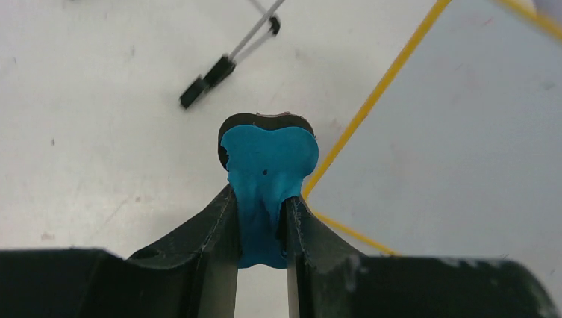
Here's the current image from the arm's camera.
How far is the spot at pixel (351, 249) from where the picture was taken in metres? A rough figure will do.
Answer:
0.08 metres
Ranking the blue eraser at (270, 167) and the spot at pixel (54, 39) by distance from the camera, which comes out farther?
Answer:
the spot at pixel (54, 39)
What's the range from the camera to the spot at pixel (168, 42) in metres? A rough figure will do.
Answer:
0.34 metres
